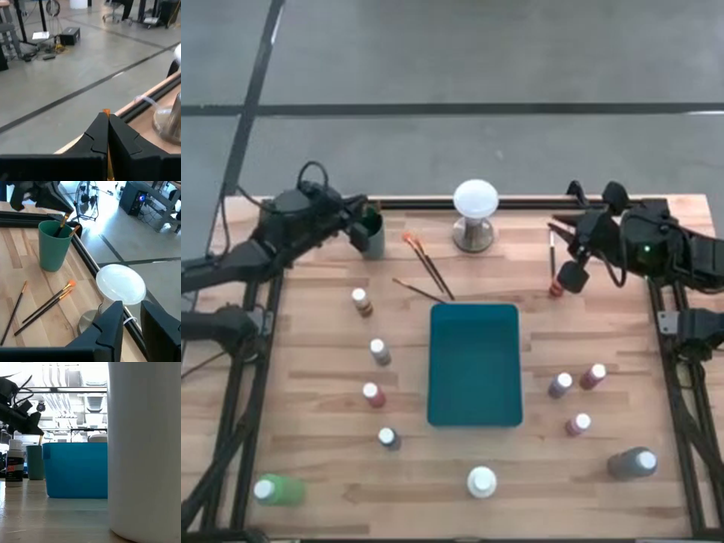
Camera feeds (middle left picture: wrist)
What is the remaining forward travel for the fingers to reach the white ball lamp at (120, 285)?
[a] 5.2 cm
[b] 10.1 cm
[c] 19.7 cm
[c] 19.7 cm
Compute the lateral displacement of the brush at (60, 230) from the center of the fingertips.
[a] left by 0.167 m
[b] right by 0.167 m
[a] left by 0.167 m
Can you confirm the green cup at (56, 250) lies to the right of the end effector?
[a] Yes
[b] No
[b] No
